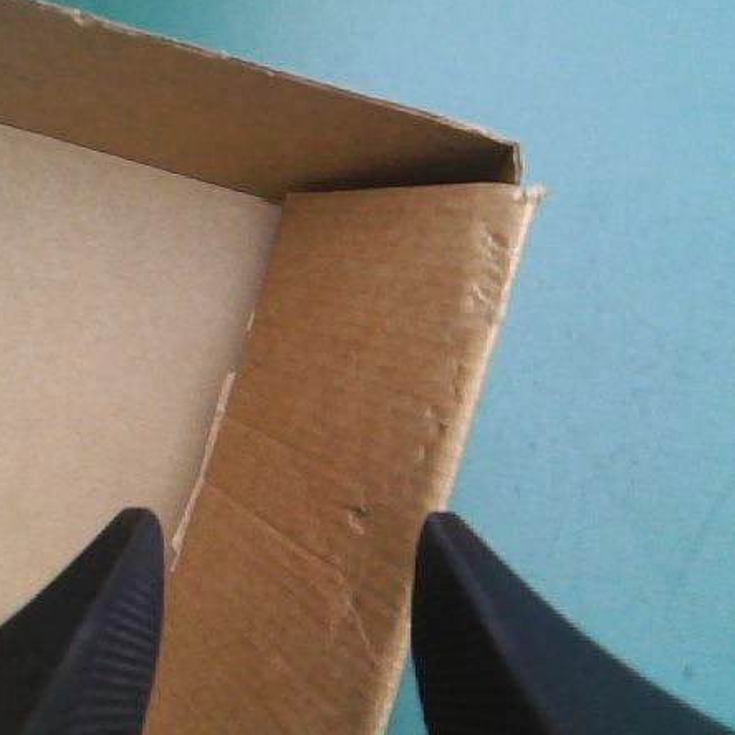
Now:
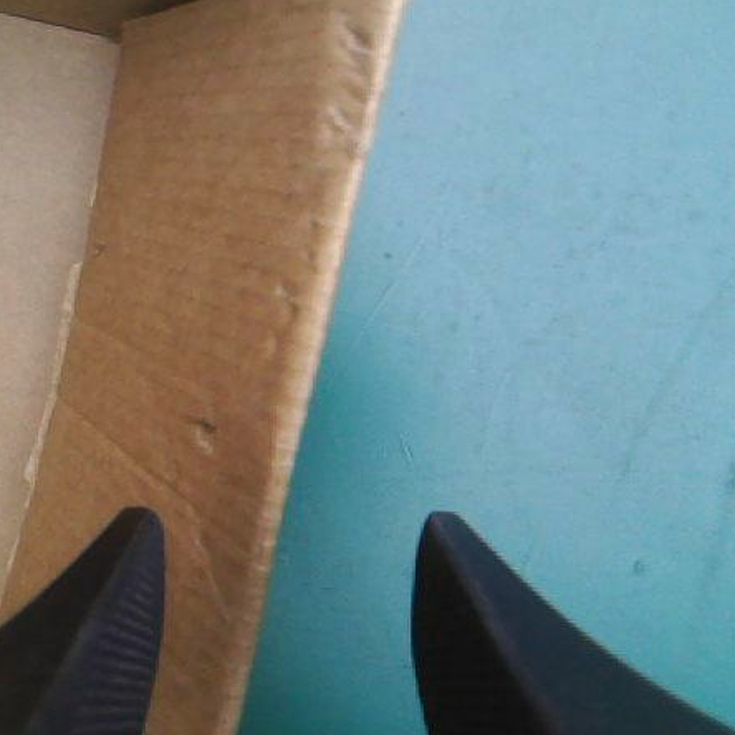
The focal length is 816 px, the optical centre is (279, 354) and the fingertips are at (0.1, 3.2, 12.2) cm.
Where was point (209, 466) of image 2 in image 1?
[360, 543]
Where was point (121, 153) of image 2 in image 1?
[281, 292]
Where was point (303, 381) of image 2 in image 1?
[447, 482]
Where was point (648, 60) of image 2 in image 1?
[701, 239]
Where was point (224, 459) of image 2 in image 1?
[375, 538]
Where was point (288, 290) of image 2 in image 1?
[437, 413]
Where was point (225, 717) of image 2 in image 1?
out of view
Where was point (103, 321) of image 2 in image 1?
[257, 422]
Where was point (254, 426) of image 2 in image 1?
[404, 514]
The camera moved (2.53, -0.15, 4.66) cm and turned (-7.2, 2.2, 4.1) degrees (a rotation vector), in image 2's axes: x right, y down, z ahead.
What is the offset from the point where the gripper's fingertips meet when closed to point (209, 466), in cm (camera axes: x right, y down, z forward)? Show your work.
Same point in image 1: (360, 543)
Lens distortion: small
Corrected for the turn = (360, 543) rotated by (7.2, -2.2, -4.1) degrees = (336, 432)
Disparity in x = 336 - 209 = 127 px
Pixels from centre = 336 - 279 = 57 px
Depth = (focal length × move right - pixels from centre × move ahead) / disparity = (816 × 2.53 - 57 × 4.66) / 127 = (2064.48 - 265.62) / 127 = 1798.86 / 127 = 14.2 cm
Right of the camera = (x - centre x) × depth / focal length = (209 - 279) × 14.2 / 816 = -1.2 cm
Down from the camera = (y - centre y) × depth / focal length = (466 - 354) × 14.2 / 816 = 1.9 cm
From the fingertips = (right, down, depth) - fingertips = (-1.2, 1.9, 14.2) - (0.1, 3.2, 12.2) = (-1.3, -1.3, 2.0) cm
Would closing now pinch that exact spot? no
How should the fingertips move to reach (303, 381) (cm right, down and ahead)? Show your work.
Same point in image 1: (447, 482)
Lens distortion: small
Corrected for the turn = (447, 482) rotated by (7.2, -2.2, -4.1) degrees = (418, 367)
Disparity in x = 418 - 303 = 115 px
Pixels from centre = 418 - 279 = 139 px
Depth = (focal length × move right - pixels from centre × move ahead) / disparity = (816 × 2.53 - 139 × 4.66) / 115 = (2064.48 - 647.74) / 115 = 1416.74 / 115 = 12.3 cm
Right of the camera = (x - centre x) × depth / focal length = (303 - 279) × 12.3 / 816 = 0.4 cm
Down from the camera = (y - centre y) × depth / focal length = (381 - 354) × 12.3 / 816 = 0.4 cm
From the fingertips = (right, down, depth) - fingertips = (0.4, 0.4, 12.3) - (0.1, 3.2, 12.2) = (0.3, -2.8, 0.1) cm
Would closing now pinch that exact spot? no
